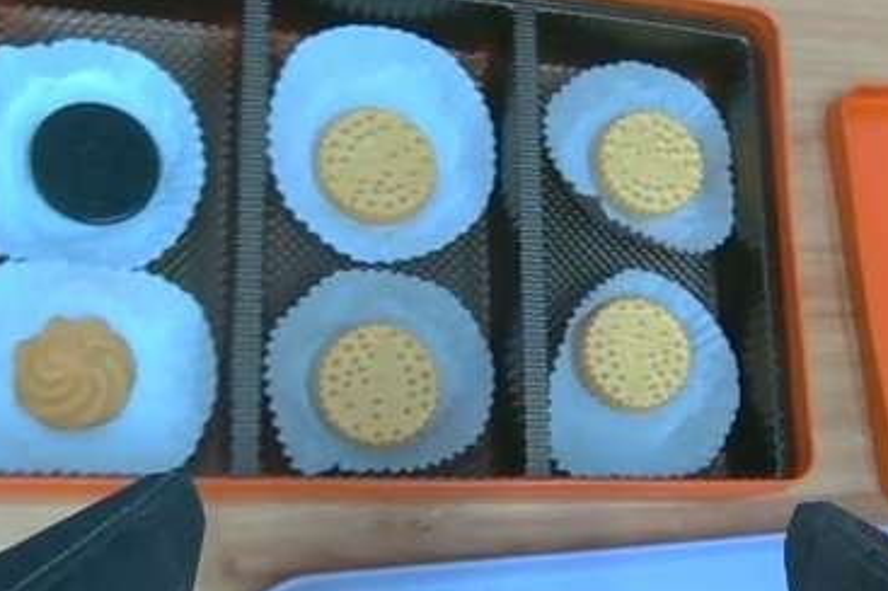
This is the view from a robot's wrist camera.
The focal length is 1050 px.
### To put the black cookie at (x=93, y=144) at the image centre by turning the camera, should the camera turn right or left?
Left.

### Which side of the photo, bottom or top, should a crop start from so that the black cookie disappears before the brown swirl?
Top.

